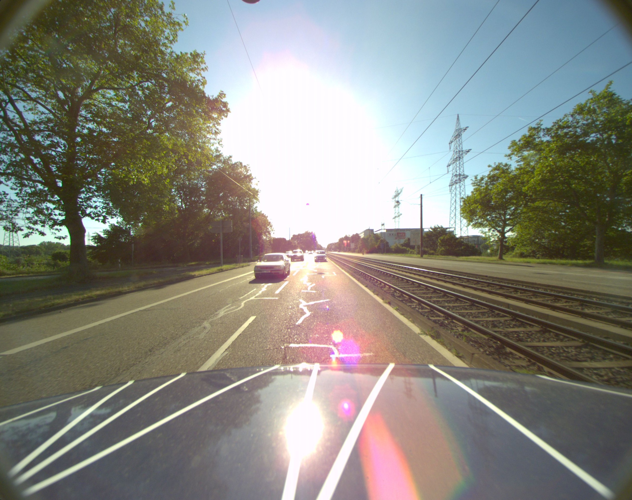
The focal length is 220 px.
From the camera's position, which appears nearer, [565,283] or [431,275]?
[565,283]

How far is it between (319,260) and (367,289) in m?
22.9

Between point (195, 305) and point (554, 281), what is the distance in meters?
15.5

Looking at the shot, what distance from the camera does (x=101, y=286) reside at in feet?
37.0

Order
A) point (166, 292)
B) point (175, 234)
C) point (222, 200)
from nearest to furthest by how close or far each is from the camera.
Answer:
point (166, 292) → point (222, 200) → point (175, 234)

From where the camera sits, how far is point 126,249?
125 feet

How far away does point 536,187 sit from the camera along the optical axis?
63.0ft

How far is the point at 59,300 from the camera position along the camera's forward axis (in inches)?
290

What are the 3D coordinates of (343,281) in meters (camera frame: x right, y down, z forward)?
(1.29, 1.45, 11.04)

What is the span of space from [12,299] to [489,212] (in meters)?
36.1

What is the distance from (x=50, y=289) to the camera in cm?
1017

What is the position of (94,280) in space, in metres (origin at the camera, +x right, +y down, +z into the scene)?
(-12.23, 1.55, 12.17)

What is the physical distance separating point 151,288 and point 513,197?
29454 mm

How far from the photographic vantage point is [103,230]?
38307 mm

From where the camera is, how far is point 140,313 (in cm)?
642

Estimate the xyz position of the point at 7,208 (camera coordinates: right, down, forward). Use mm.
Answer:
(-17400, -2442, 12463)

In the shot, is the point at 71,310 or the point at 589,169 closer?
the point at 71,310

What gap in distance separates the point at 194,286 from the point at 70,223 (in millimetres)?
6572

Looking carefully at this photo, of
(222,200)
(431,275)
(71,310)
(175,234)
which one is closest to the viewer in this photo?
(71,310)

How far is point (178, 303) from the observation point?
7.58 m

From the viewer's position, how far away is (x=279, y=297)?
26.0ft

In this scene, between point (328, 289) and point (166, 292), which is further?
point (166, 292)

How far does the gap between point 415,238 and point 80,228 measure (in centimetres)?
5312
